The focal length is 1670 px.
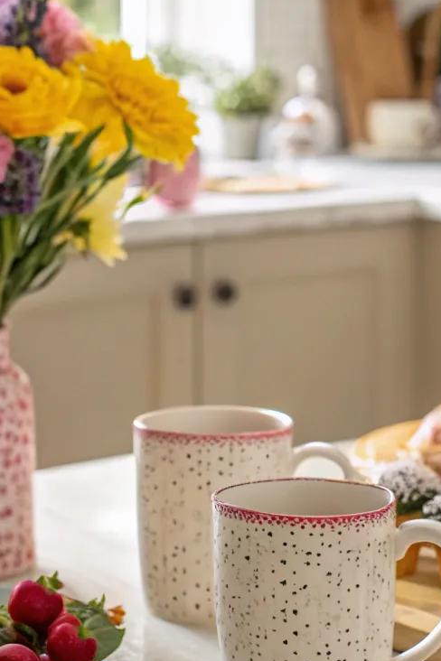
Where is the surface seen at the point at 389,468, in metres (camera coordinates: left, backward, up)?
(-0.12, -1.20, -0.10)

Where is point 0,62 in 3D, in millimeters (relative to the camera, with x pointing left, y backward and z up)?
(146, -1113, 178)

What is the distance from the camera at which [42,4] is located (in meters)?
1.18

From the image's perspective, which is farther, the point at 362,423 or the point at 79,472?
the point at 362,423

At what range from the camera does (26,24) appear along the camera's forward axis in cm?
118

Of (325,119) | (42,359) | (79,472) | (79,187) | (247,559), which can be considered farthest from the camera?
(325,119)

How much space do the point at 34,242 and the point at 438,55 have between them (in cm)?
288

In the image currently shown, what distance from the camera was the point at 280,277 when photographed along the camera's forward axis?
3.08m

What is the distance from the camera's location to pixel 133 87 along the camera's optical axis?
46.5 inches

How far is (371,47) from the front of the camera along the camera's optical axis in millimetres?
3982

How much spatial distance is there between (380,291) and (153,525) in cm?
218

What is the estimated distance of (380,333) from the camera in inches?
130

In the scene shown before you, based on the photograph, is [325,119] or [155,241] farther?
[325,119]

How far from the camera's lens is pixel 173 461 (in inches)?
43.0

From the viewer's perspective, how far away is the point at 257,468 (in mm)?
1092

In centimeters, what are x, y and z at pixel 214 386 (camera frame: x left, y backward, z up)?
(1, -304, -10)

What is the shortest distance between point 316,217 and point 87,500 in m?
1.74

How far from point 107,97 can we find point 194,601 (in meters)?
0.36

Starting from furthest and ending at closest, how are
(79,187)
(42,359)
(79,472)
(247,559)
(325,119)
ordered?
(325,119) → (42,359) → (79,472) → (79,187) → (247,559)

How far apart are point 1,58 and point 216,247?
1858mm

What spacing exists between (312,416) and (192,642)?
217 centimetres

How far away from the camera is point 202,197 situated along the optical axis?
3.13 metres

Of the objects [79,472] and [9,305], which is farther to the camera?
[79,472]
